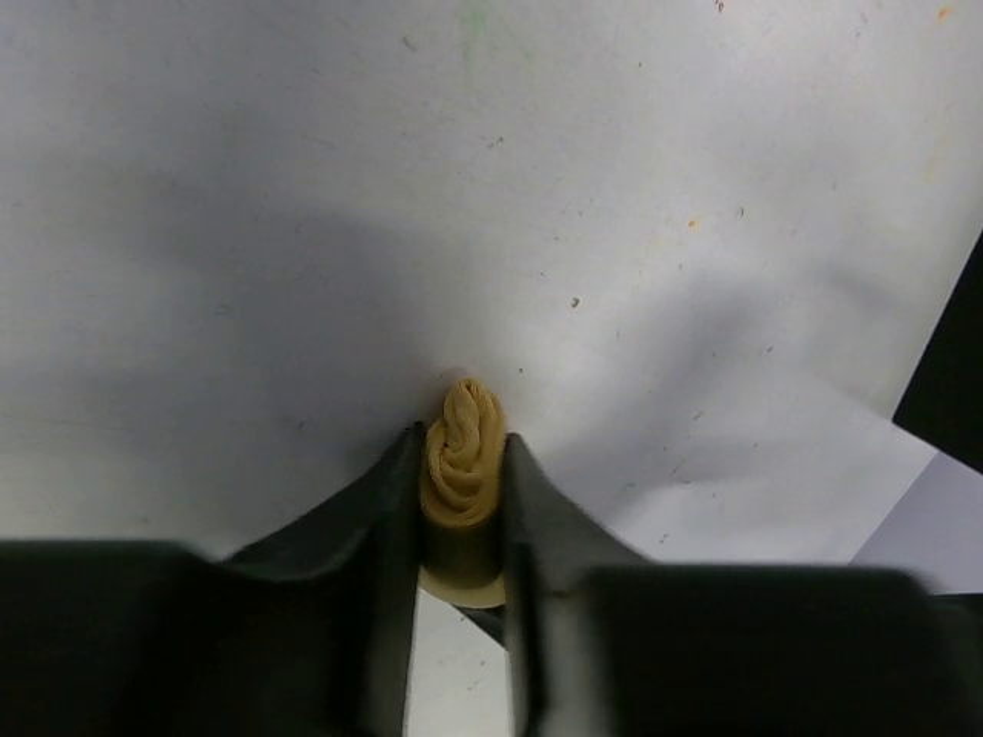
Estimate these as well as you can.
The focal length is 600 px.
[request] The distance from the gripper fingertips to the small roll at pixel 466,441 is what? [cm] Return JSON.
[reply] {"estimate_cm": 1.1}
